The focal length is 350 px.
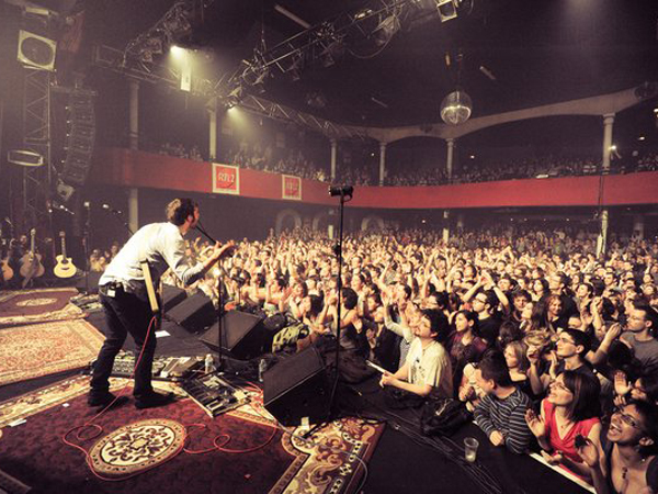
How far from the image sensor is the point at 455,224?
17688 mm

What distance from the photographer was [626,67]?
11.0 m

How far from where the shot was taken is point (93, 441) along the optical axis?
2.21 metres

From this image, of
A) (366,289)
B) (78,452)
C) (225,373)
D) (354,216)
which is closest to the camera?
(78,452)

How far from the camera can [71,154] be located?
781cm

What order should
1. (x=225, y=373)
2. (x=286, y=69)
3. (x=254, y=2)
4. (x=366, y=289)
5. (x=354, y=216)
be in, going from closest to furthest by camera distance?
(x=225, y=373) → (x=366, y=289) → (x=254, y=2) → (x=286, y=69) → (x=354, y=216)

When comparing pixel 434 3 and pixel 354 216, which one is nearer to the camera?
pixel 434 3

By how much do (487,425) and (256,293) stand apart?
13.8ft

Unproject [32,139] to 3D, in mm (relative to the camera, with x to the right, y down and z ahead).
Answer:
(-6572, -2369, 7652)

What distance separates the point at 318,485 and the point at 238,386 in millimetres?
1331

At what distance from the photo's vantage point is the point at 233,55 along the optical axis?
10.3 m

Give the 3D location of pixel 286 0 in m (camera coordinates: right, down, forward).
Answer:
(-0.93, -5.45, 7.64)

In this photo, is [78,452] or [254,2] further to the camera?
[254,2]

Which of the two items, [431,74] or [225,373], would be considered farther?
[431,74]

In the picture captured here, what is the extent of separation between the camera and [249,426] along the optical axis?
2420mm

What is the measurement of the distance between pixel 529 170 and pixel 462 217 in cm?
353

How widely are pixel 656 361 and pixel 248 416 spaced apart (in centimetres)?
328

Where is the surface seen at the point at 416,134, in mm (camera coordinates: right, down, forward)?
(4441, -5725, 17594)

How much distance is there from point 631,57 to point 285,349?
1351 centimetres

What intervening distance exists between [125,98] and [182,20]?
6.04 metres

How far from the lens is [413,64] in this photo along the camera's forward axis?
11219 mm

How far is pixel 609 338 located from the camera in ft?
9.73

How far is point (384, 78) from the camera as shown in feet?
40.8
